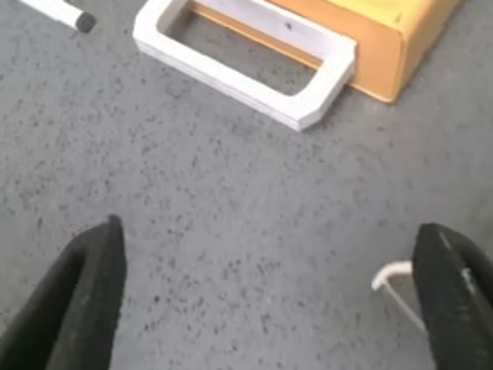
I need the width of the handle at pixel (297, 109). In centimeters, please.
6.3
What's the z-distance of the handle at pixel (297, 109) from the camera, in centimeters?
35.4
